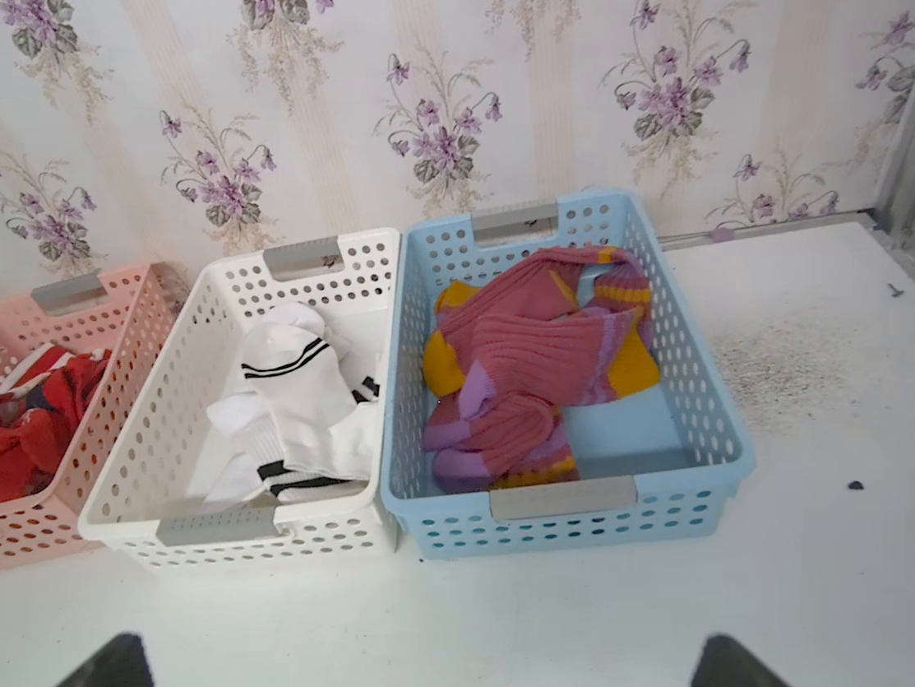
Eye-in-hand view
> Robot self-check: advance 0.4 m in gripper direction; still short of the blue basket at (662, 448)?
nope
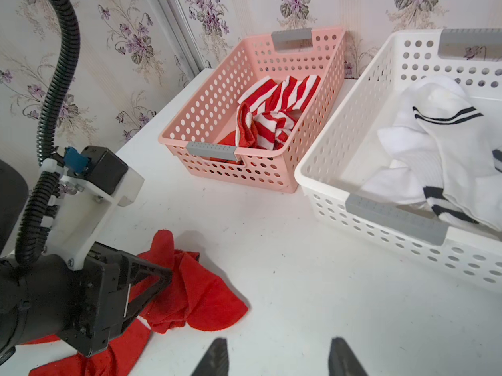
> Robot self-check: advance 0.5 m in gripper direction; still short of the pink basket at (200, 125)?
nope
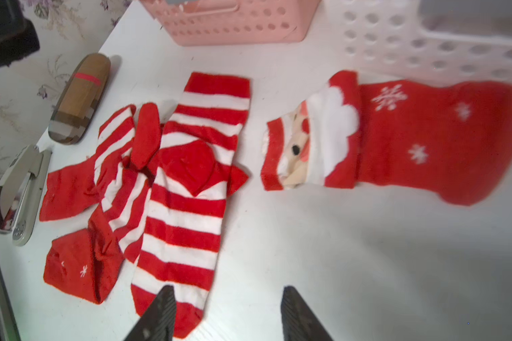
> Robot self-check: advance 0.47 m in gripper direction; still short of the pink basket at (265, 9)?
nope
